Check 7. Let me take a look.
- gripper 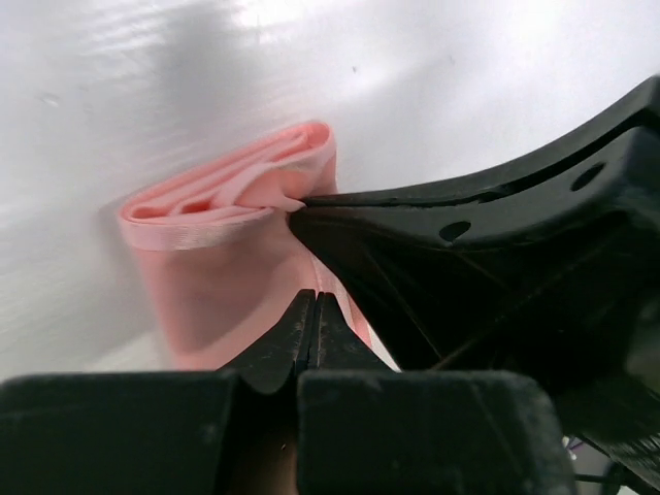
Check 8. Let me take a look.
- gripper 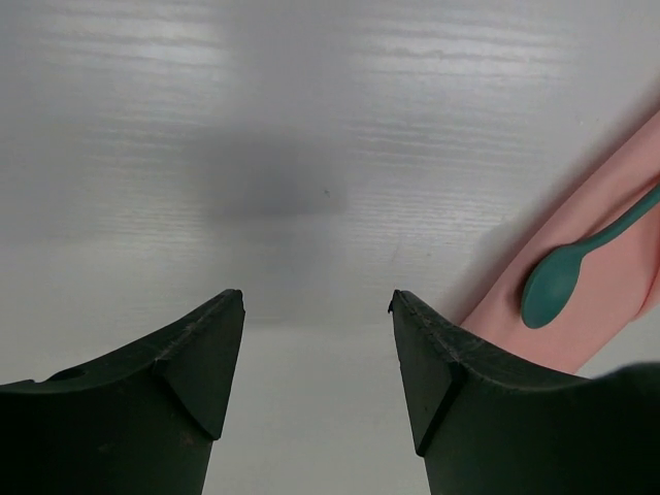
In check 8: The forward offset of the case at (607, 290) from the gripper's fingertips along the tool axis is 4.0 cm.
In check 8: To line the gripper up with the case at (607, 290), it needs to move 15.7 cm to the right.
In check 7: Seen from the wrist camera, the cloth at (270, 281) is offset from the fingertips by 1.8 cm to the left.
